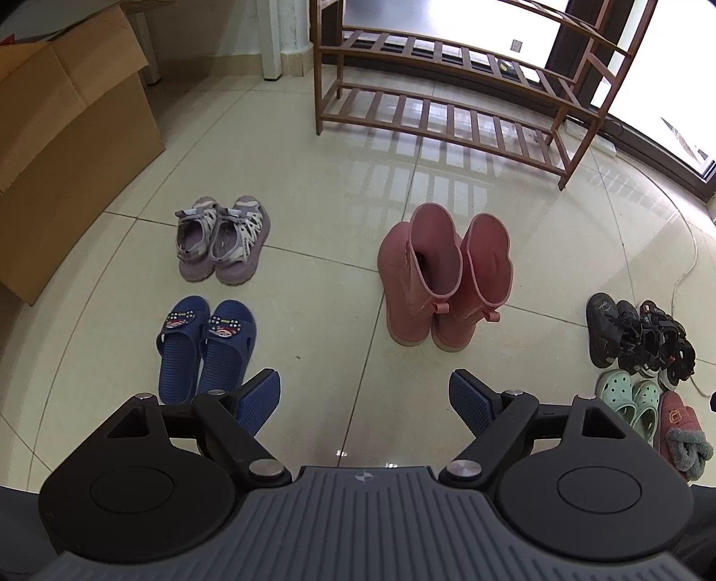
Of pixel (426, 416) and pixel (518, 333), the one farther from the camera is pixel (518, 333).
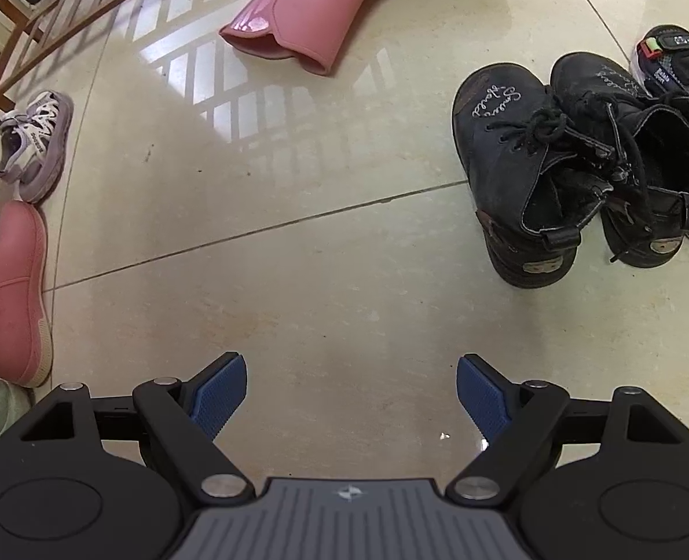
Of pixel (129, 76) and pixel (281, 278), the one farther from the camera is pixel (129, 76).
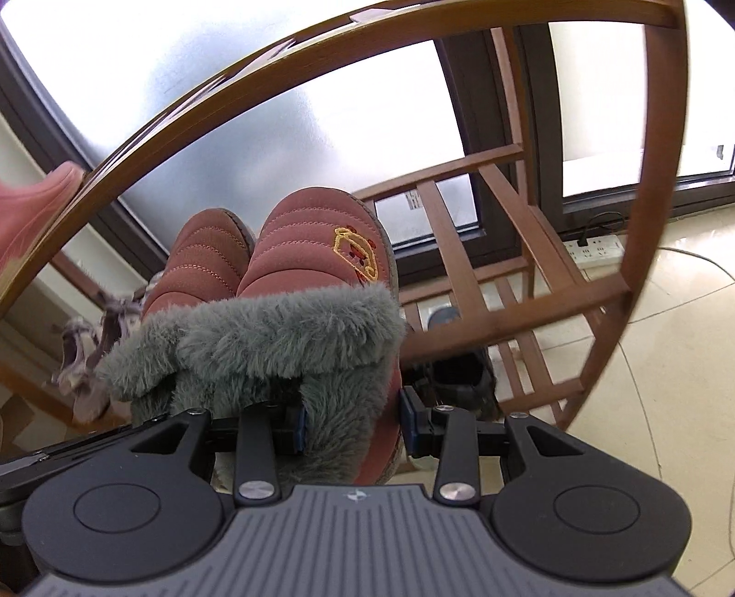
Of pixel (557, 335) and pixel (595, 94), the one farther from the camera is pixel (557, 335).
